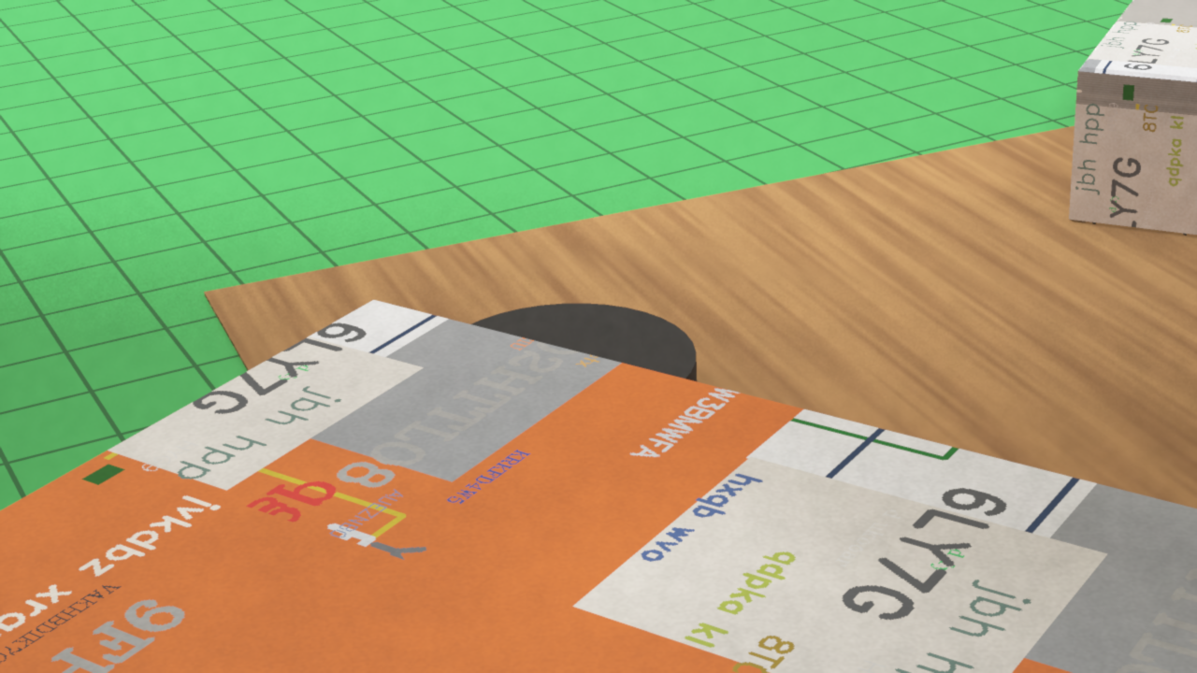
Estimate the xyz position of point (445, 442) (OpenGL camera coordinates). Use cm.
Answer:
(-2.3, -1.6, -30.3)

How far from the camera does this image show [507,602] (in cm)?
26.2

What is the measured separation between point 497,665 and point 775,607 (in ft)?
0.122

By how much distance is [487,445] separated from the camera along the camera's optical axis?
30.2 cm

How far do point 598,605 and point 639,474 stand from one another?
1.38 inches

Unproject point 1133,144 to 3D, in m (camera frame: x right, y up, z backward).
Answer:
(0.120, 0.043, -0.446)

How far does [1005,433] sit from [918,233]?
98mm

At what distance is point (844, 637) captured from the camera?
0.251 metres

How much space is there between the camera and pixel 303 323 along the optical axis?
0.427 m

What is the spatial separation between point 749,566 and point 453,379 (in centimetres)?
7.5

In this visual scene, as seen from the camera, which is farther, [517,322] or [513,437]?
[517,322]

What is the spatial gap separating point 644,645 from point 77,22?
0.460 metres

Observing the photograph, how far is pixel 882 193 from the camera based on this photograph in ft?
1.578

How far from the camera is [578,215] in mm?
479

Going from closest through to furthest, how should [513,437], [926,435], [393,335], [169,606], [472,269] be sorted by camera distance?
[169,606], [513,437], [393,335], [926,435], [472,269]

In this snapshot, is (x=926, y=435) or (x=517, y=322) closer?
(x=926, y=435)

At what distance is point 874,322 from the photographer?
1.362 feet

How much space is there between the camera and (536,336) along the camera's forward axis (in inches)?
15.27

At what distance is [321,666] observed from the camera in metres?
0.251

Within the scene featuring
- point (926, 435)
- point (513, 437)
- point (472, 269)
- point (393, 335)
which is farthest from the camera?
point (472, 269)

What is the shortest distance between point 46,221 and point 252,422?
20.2 cm

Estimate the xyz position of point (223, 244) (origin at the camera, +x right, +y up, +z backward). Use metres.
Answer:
(-0.089, 0.022, -0.473)
